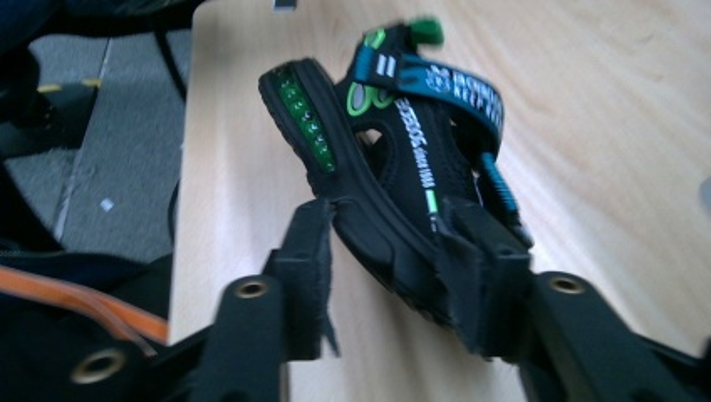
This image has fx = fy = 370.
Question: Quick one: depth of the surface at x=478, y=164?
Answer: Somewhere near 15.2 cm.

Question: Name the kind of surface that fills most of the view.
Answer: A light wooden tabletop

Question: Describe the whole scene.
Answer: A black sandal with green and blue details is tipped on its side between the dark jaws of a gripper, above a light wooden tabletop. To the left of the table, a grey floor is visible, along with an orange strap and some dark items.

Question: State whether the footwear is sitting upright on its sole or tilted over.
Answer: Tilted over

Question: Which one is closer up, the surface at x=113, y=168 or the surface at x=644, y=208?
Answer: The surface at x=644, y=208 is closer.

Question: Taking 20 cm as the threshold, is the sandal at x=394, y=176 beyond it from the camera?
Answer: no

